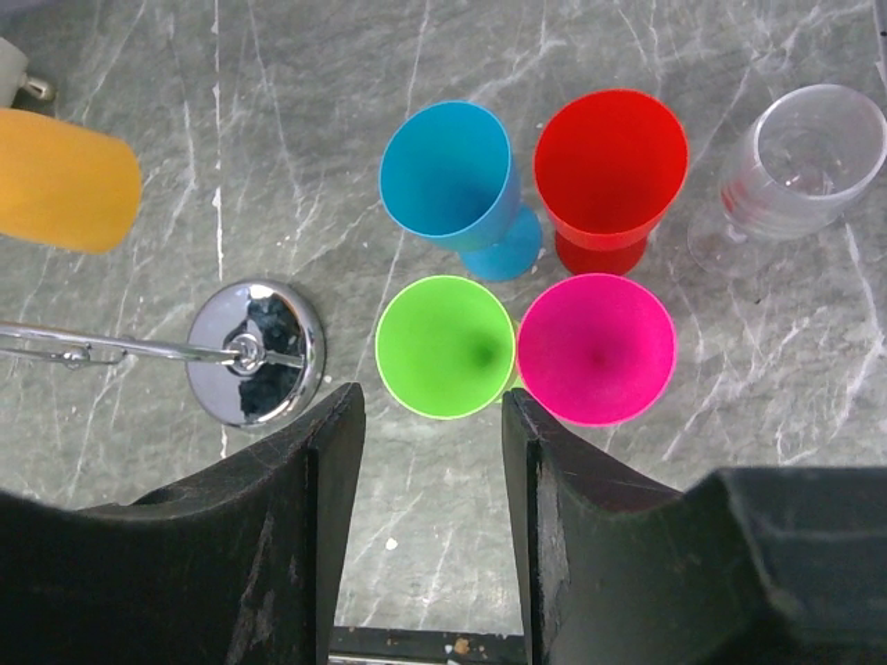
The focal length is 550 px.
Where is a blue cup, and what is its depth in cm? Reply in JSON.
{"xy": [448, 172], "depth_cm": 38.5}
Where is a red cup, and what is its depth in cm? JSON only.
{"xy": [611, 160], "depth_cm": 35.2}
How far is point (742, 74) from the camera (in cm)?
44.2
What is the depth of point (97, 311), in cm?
59.0
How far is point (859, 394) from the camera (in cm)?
39.9
